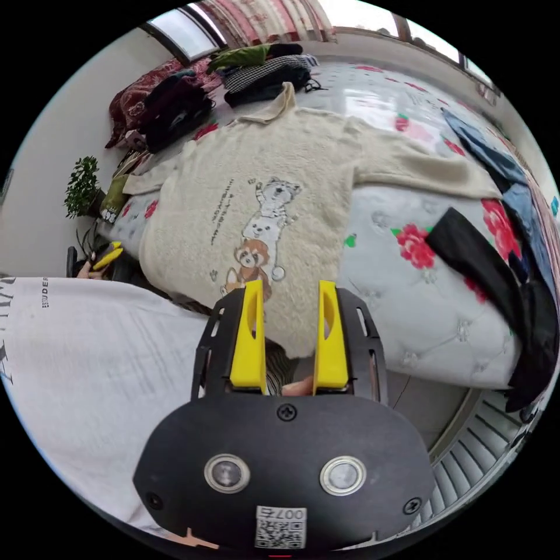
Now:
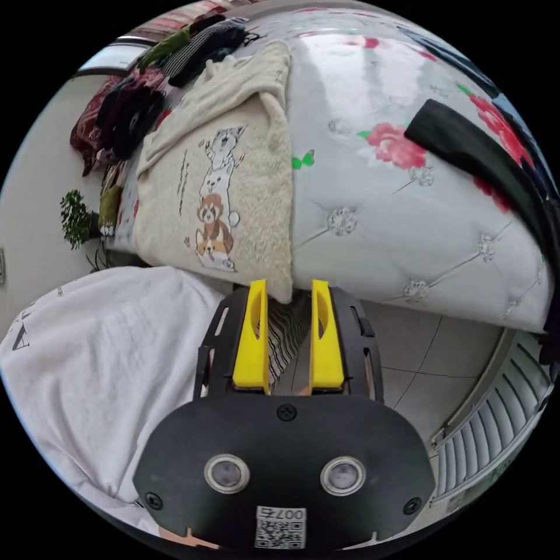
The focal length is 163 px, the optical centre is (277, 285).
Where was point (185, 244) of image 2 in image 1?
[210, 277]
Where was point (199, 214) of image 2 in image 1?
[236, 254]
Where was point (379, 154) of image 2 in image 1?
[403, 253]
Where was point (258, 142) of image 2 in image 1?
[312, 207]
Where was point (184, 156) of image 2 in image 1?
[228, 185]
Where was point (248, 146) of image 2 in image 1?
[303, 208]
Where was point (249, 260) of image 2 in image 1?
[283, 315]
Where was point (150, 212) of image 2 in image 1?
[170, 223]
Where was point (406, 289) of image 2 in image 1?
[402, 359]
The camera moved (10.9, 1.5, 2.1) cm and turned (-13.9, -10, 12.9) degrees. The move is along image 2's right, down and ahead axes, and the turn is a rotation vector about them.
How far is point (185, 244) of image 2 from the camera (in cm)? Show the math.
Same point in image 1: (210, 277)
Lens distortion: too large to triangulate
Estimated depth ≈ 32.1 cm
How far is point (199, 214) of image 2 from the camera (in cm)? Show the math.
Same point in image 1: (236, 254)
Lens distortion: too large to triangulate
Estimated depth ≈ 28.9 cm
